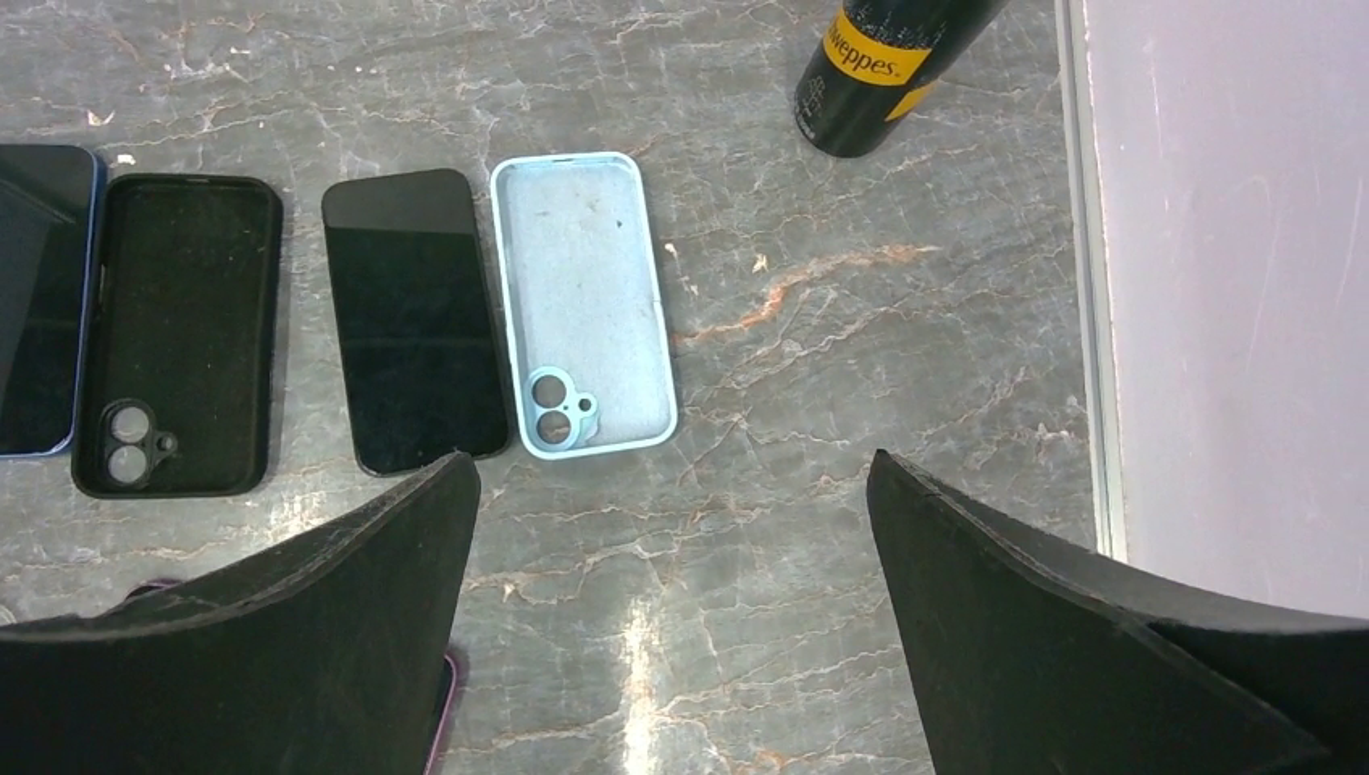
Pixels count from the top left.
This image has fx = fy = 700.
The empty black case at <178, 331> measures 82 mm across.
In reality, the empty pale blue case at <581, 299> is 77 mm wide.
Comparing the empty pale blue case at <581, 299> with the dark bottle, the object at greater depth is the empty pale blue case.
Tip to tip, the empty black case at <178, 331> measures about 154 mm.
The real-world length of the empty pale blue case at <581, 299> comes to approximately 154 mm.
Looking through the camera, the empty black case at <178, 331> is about 320 mm away.
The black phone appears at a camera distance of 332 mm.
